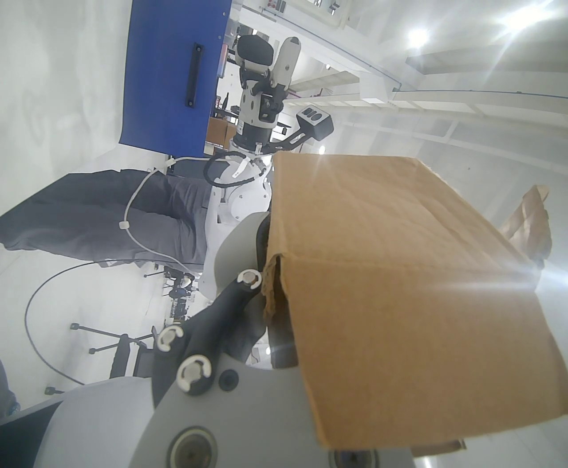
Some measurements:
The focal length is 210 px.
How far is the point at <413, 52> from me, looking through this camera? I need it in centimetres. 407.6
How far off is the point at <435, 300> from whoever took this picture? I need it in centimetres. 5.9
Quick check: how far is the point at <413, 52> from the point at <440, 263>? I need it in centimetres. 615.5
How much more depth does the point at <246, 232> have than the point at <440, 263>? I need it in centimetres. 4.2
From the viewpoint of this shot, is the point at <106, 279> under 100 centimeters away? Answer yes or no. no
Between the point at <146, 79> and the point at <488, 39>, which is nearer the lens? point at <146, 79>
Checking: how far is the point at <146, 79> from the point at <488, 39>? I need it in centimetres. 541.0
